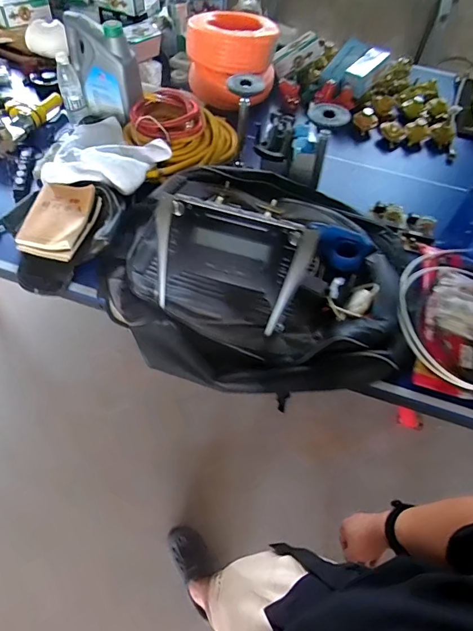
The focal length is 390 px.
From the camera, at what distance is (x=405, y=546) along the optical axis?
0.552m

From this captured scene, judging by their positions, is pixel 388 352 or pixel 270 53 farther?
pixel 270 53

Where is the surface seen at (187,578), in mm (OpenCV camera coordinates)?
(-150, 799, 1193)

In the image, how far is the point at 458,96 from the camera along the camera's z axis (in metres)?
1.393

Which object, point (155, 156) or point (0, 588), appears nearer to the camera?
point (155, 156)

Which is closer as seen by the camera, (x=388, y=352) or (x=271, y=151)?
(x=388, y=352)

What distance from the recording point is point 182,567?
1.222 m

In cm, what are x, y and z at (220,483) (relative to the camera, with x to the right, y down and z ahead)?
(-6.5, 67.7, 158.5)

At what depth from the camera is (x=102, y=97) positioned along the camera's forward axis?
121.7 centimetres

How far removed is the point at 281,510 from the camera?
1.523 m

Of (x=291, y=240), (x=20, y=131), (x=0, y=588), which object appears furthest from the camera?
(x=0, y=588)

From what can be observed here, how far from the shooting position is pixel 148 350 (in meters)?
0.882

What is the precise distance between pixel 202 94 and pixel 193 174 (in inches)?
20.18

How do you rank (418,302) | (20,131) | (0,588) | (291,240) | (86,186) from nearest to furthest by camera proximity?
(291,240), (418,302), (86,186), (20,131), (0,588)

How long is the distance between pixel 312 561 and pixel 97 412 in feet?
4.319

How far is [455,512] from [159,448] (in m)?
1.366

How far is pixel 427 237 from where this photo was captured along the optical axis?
1069 mm

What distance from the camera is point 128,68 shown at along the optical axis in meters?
1.139

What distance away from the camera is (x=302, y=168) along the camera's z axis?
105.6 centimetres

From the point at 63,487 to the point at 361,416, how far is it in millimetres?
1297

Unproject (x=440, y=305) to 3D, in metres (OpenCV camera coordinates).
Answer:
(0.468, -0.023, 0.902)

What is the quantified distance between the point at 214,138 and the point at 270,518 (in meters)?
1.375

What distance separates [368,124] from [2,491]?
192.4 centimetres
